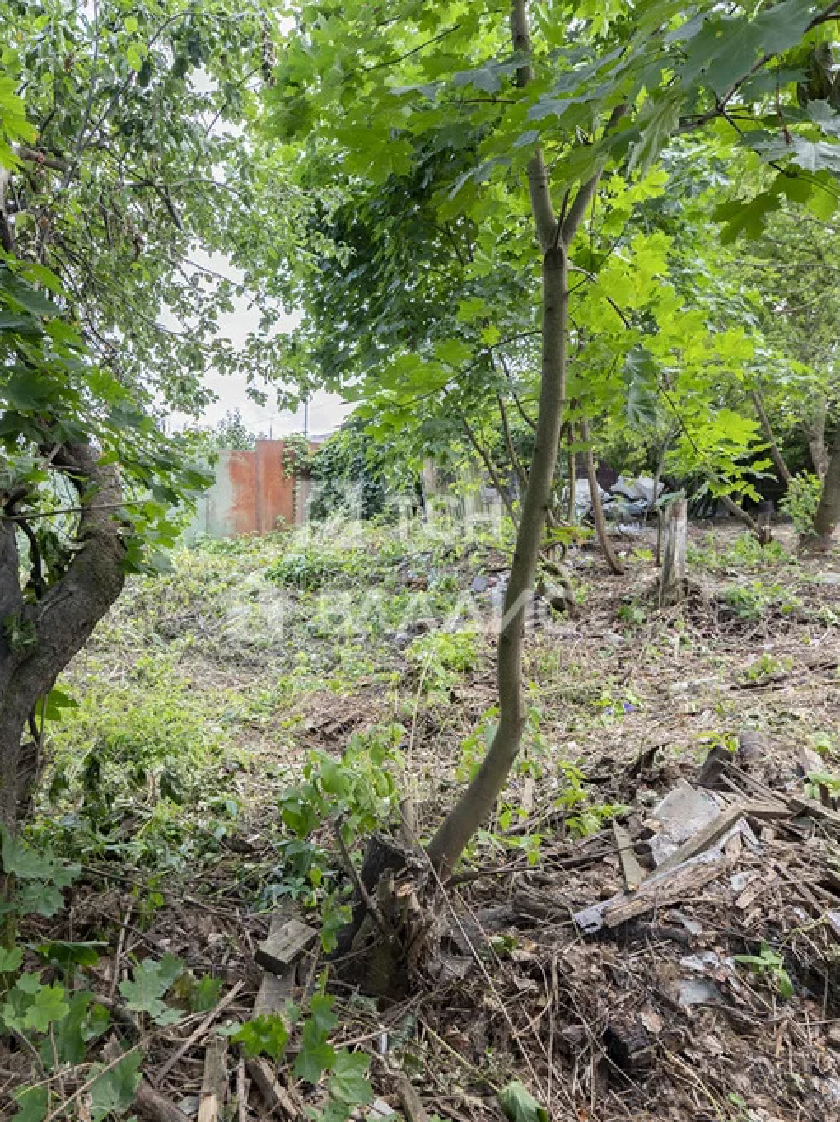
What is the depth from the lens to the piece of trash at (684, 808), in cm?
231.1
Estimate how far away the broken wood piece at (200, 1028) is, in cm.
156.7
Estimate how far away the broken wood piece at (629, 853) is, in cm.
215.3
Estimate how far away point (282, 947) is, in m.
1.791
